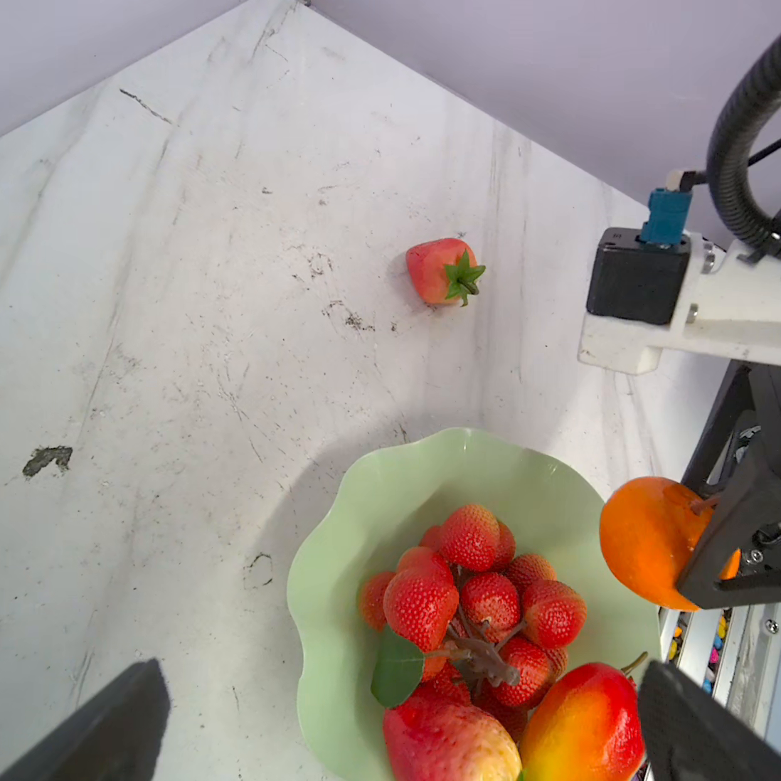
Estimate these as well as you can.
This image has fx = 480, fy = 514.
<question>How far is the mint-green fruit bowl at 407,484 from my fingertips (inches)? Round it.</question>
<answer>9</answer>
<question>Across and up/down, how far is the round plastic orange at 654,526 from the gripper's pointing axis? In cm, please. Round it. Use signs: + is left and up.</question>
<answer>(-11, -5)</answer>
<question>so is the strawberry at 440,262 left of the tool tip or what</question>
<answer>No</answer>
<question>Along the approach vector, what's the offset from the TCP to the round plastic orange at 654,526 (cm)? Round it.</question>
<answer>11</answer>
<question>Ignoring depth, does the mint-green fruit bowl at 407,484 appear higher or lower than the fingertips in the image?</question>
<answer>Higher</answer>
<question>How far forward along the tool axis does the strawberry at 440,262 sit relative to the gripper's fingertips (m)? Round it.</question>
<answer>0.37</answer>
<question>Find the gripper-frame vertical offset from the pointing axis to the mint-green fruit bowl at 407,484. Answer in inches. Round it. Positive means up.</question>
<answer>-4</answer>
